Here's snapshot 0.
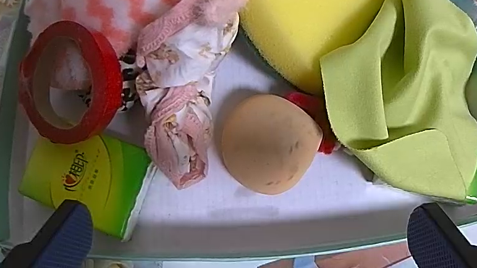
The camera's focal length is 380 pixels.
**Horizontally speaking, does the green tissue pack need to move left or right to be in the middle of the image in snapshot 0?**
Right.

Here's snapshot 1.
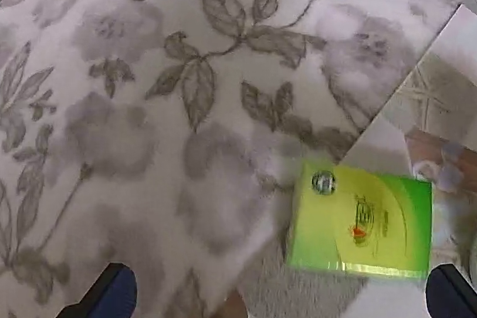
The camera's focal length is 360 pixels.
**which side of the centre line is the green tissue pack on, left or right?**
Right.

